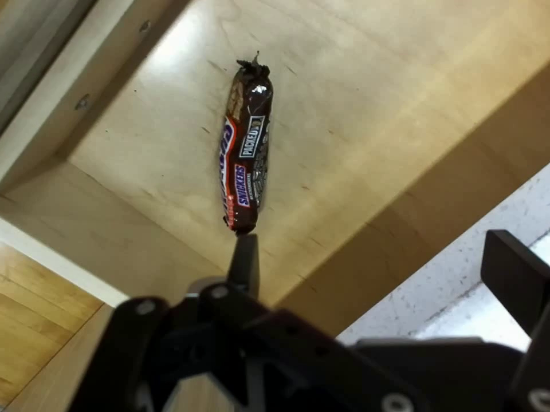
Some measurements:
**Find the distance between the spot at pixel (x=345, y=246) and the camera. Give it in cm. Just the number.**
35.0

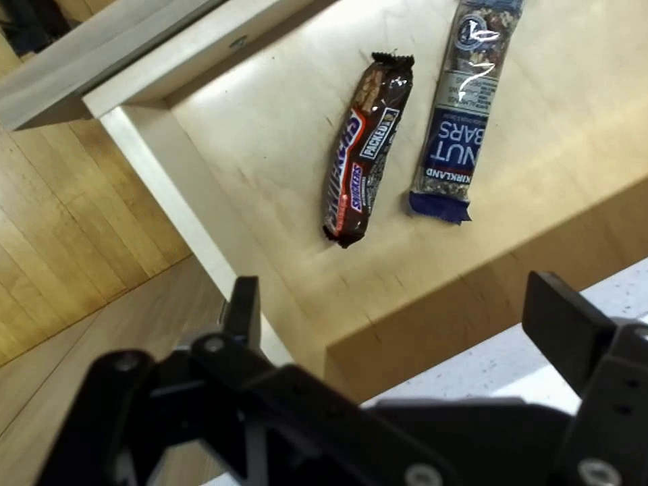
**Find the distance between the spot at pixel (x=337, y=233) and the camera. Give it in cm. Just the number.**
33.3

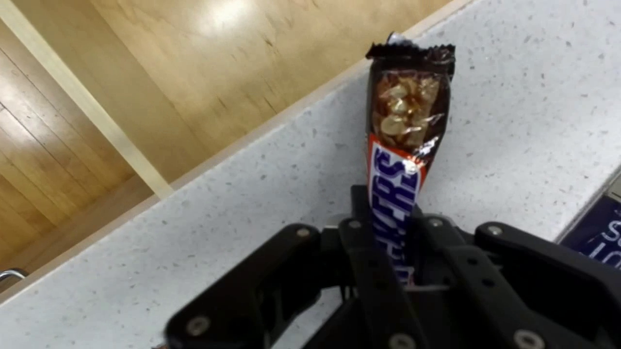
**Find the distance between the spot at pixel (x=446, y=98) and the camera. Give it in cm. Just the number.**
12.1

